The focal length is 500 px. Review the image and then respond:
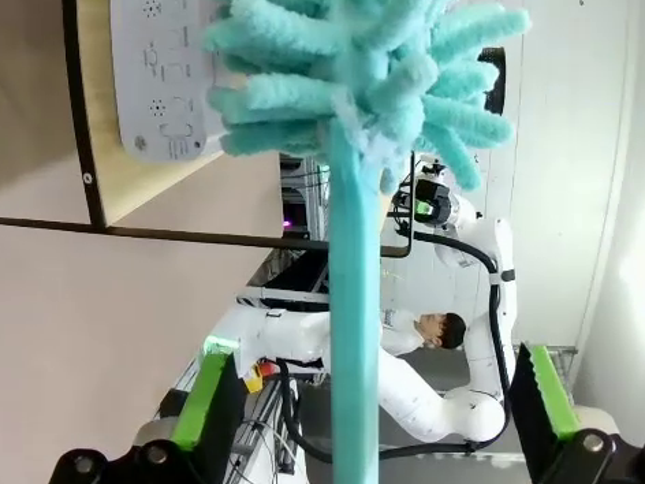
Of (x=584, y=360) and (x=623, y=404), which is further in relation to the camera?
(x=584, y=360)

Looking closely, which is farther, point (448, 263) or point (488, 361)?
point (448, 263)

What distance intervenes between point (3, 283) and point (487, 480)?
10.657 ft

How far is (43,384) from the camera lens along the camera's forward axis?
449 mm

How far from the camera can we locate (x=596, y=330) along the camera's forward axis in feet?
11.654

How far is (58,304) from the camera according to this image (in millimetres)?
472

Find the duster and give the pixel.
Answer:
[349, 92]

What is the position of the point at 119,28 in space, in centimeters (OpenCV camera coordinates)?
(-13.3, -13.9, 28.4)

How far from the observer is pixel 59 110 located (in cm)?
44.6

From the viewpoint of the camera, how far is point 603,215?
3369 millimetres

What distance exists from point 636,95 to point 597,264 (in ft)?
4.536

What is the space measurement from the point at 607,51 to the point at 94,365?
3563 millimetres

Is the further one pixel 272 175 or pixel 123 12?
pixel 272 175

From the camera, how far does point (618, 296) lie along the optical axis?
3156 mm

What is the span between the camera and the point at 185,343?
0.759m

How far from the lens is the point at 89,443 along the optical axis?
1.710 feet

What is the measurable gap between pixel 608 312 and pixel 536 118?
1575 millimetres

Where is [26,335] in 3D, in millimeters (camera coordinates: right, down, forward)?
(-294, 95, 426)
